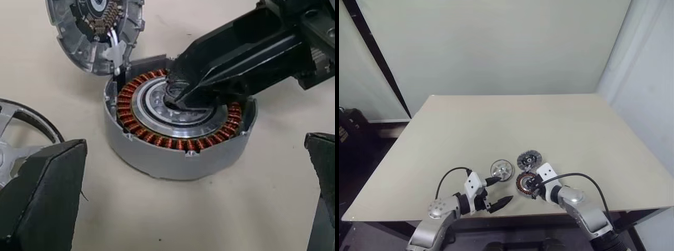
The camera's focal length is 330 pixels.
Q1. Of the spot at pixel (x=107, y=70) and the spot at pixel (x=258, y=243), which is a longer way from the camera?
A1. the spot at pixel (x=107, y=70)

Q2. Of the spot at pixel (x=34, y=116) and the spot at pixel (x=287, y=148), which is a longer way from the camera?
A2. the spot at pixel (x=287, y=148)

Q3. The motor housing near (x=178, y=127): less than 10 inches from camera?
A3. yep

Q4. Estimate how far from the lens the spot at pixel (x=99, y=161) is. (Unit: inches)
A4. about 7.4 inches

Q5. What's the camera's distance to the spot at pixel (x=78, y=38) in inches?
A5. about 6.7 inches

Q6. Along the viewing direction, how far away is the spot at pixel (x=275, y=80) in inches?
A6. about 7.0 inches

